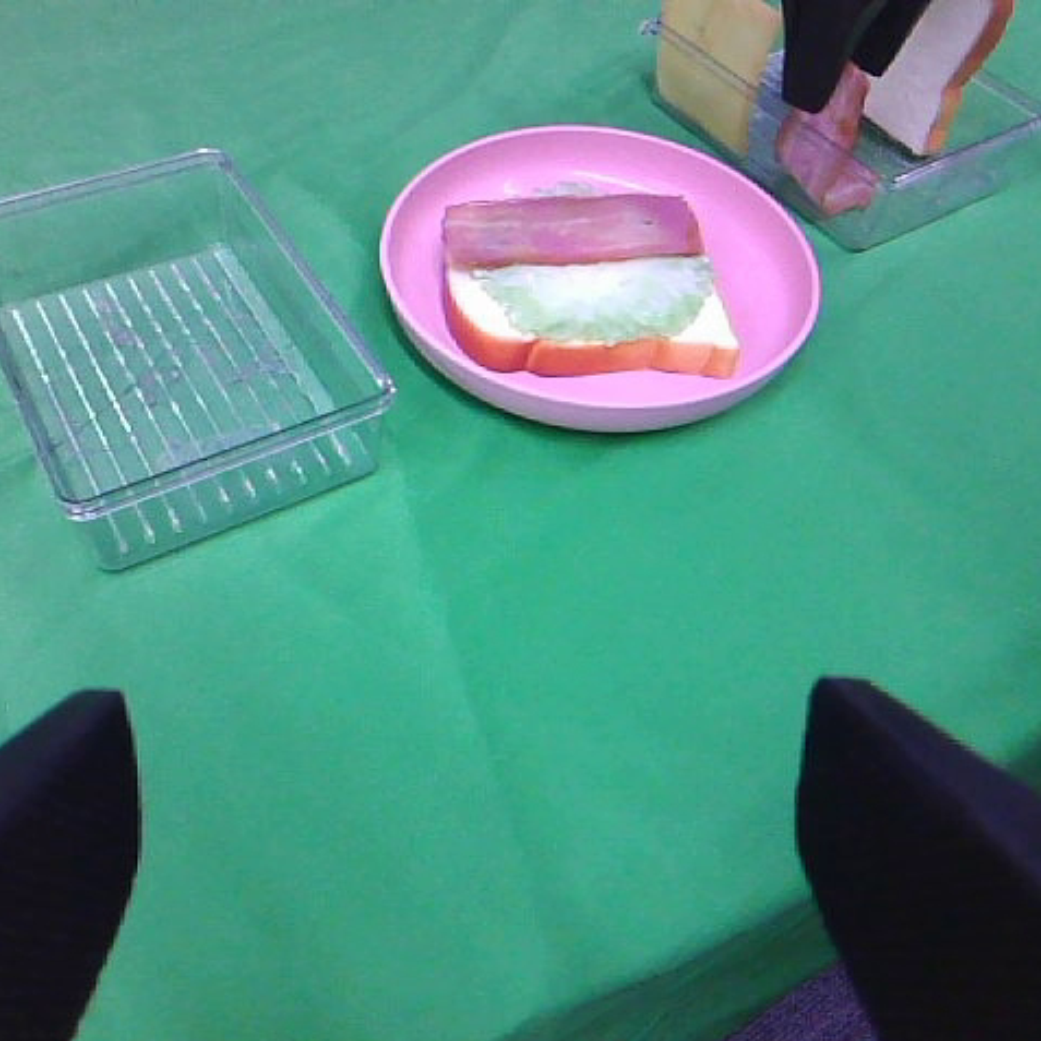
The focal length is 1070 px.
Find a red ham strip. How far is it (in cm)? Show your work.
Location: (535, 230)
Edge pixels: (443, 235), (696, 223)
Apparent size = √((696 − 443)² + (235 − 223)²) = 253 px
Real size ≈ 12.6 cm
Depth = focal length × real size / apparent size = 1070 × 12.6 / 253 = 53.3 cm
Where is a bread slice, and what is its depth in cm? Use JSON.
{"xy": [913, 103], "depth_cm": 62.6}
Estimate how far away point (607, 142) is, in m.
0.583
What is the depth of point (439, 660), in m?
0.407
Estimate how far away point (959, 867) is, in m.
0.088
